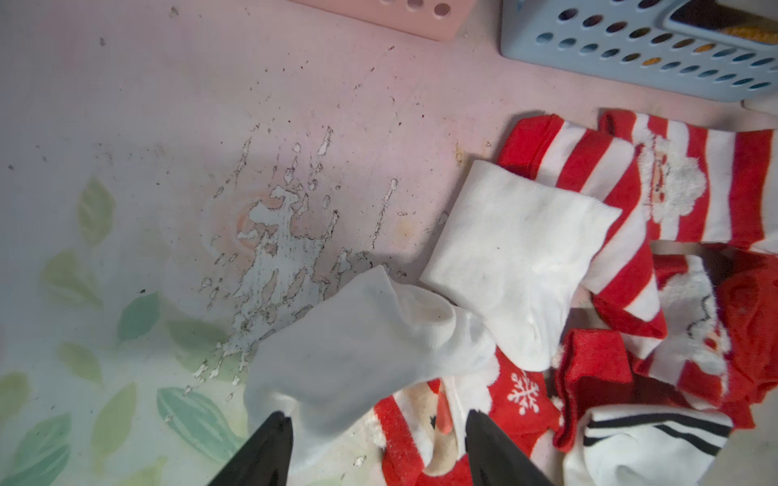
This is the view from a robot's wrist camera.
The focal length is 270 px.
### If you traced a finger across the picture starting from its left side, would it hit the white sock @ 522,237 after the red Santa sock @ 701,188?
No.

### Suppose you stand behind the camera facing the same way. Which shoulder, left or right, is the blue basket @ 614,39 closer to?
Right.

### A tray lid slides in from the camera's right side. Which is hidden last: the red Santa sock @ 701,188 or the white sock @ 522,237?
The white sock.

